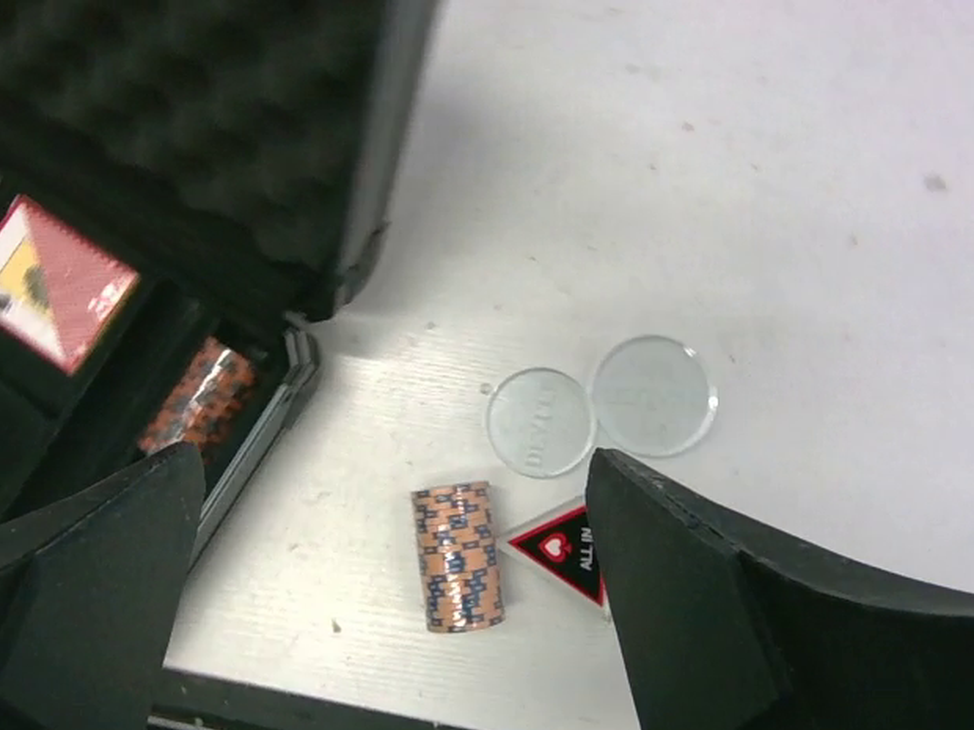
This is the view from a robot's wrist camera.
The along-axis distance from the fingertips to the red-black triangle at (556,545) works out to 3.0 inches.
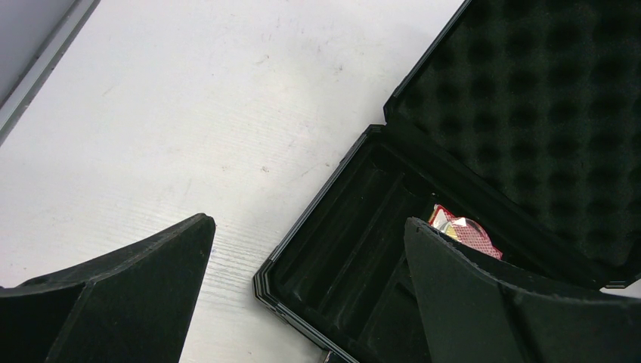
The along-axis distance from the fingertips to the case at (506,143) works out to 6.7 inches.
